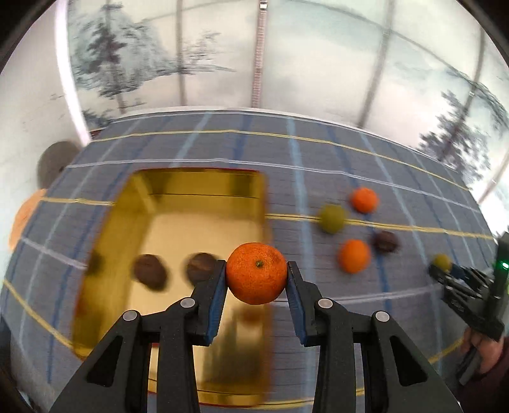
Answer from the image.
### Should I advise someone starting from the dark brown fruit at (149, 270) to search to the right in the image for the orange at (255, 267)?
yes

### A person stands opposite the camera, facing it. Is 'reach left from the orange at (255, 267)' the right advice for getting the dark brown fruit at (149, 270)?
no

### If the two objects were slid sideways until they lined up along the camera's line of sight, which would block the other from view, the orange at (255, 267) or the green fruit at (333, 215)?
the orange

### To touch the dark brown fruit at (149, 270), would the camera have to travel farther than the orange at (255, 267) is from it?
yes

